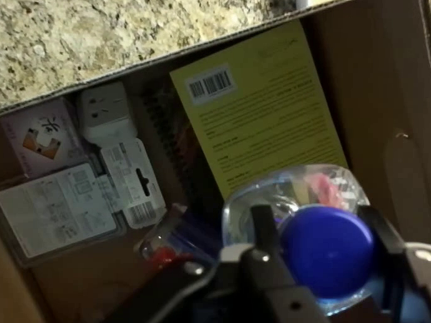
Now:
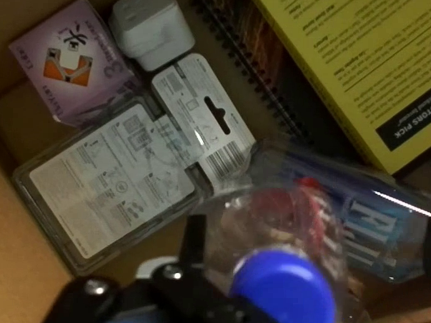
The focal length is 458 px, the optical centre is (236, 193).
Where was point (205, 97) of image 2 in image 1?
[137, 168]
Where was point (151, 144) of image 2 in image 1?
[91, 192]
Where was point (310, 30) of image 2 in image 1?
[218, 149]
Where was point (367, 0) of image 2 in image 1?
[259, 139]
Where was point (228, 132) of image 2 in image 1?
[148, 194]
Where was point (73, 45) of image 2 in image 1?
[48, 130]
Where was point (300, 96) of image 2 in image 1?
[203, 180]
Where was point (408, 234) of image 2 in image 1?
hidden
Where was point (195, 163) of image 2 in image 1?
[120, 210]
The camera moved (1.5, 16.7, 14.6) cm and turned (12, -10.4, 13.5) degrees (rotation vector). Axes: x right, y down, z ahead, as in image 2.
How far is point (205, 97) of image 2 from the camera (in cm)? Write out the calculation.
In image 1: (137, 168)
Lens distortion: small
Corrected for the turn = (137, 168) rotated by (-12, 10.4, -13.5) degrees = (229, 277)
Parallax in y = 277 - 97 = 180 px
Pixels from centre = 277 - 193 = 84 px
Depth = (focal length × move down - pixels from centre × move ahead) / parallax = (458 × 16.7 - 84 × 14.6) / 180 = (7648.6 - 1226.4) / 180 = 6422.2 / 180 = 35.7 cm
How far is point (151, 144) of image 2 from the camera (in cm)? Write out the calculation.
In image 1: (91, 192)
Lens distortion: small
Corrected for the turn = (91, 192) rotated by (-12, 10.4, -13.5) degrees = (190, 311)
Parallax in y = 311 - 144 = 167 px
Pixels from centre = 311 - 193 = 118 px
Depth = (focal length × move down - pixels from centre × move ahead) / parallax = (458 × 16.7 - 118 × 14.6) / 167 = (7648.6 - 1722.8) / 167 = 5925.8 / 167 = 35.5 cm
